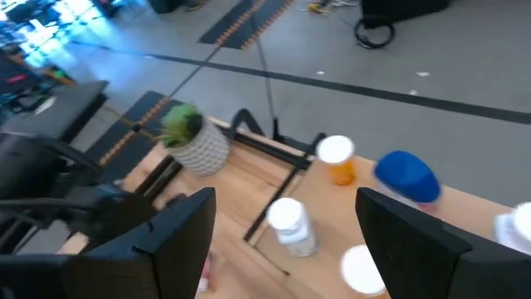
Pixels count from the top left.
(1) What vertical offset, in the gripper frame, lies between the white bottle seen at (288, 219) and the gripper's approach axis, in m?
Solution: down: 0.122 m
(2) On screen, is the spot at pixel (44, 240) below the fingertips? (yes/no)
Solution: yes
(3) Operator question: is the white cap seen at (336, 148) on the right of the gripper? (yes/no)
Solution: yes
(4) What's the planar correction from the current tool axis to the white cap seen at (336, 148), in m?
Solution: right: 0.086 m; down: 0.066 m
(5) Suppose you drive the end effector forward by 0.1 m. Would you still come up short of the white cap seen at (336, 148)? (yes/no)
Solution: yes
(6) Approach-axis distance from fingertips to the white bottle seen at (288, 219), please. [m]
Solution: about 0.161 m
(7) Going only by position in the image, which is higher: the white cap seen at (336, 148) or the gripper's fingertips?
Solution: the white cap seen at (336, 148)
